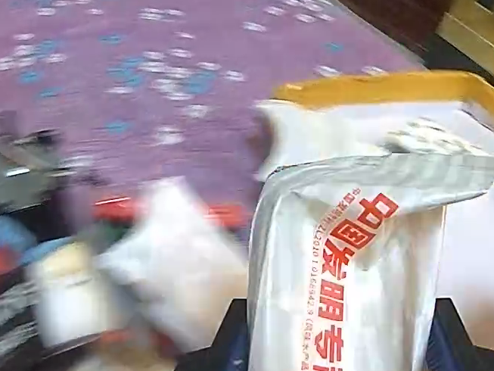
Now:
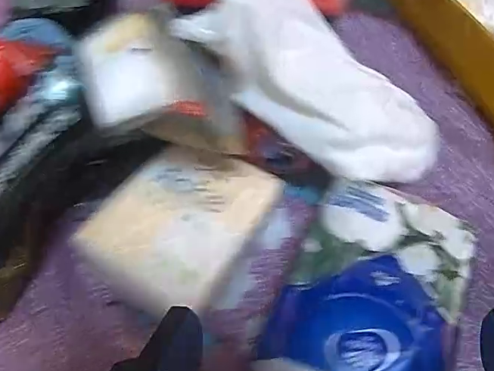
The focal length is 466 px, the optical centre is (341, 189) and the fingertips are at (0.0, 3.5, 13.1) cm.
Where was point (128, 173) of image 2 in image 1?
[73, 362]
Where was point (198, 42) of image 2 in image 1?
[121, 279]
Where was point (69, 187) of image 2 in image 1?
out of view
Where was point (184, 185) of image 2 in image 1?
out of view
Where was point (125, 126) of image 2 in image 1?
[69, 346]
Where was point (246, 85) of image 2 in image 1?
[157, 308]
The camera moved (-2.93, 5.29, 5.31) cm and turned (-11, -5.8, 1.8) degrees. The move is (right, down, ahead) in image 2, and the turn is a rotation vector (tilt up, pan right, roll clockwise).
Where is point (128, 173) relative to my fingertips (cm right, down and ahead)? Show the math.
Same point in image 1: (73, 362)
Lens distortion: too large to triangulate
Estimated depth ≈ 14.8 cm
Right of the camera ≈ -7.3 cm
Down from the camera ≈ -0.5 cm
From the fingertips = (right, down, depth) - fingertips = (-7.3, -0.5, 14.8) - (0.0, 3.5, 13.1) = (-7.3, -4.0, 1.7) cm
Would closing now pinch that exact spot? no
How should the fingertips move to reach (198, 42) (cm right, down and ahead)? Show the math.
Same point in image 1: (121, 279)
Lens distortion: too large to triangulate
Estimated depth ≈ 14.5 cm
Right of the camera ≈ -4.8 cm
Down from the camera ≈ -4.9 cm
From the fingertips = (right, down, depth) - fingertips = (-4.8, -4.9, 14.5) - (0.0, 3.5, 13.1) = (-4.8, -8.4, 1.4) cm
Would closing now pinch that exact spot? no
